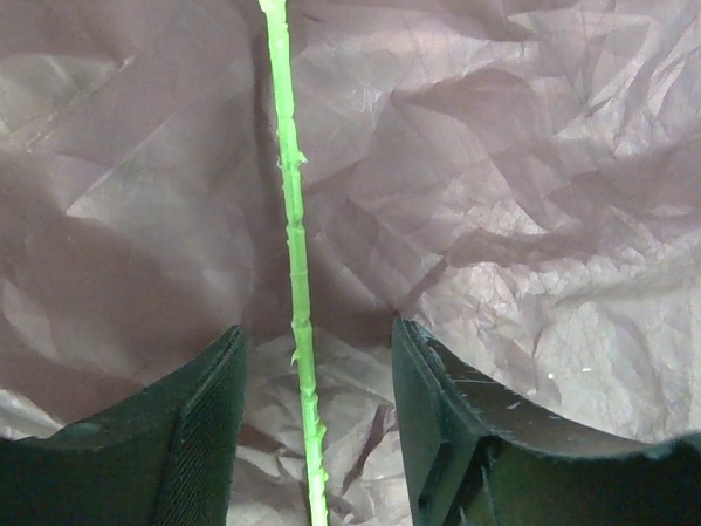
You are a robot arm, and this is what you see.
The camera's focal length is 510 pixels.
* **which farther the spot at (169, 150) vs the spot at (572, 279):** The spot at (572, 279)
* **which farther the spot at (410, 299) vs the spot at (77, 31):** The spot at (410, 299)
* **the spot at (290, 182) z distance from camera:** 13.9 cm
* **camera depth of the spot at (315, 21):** 13.3 cm
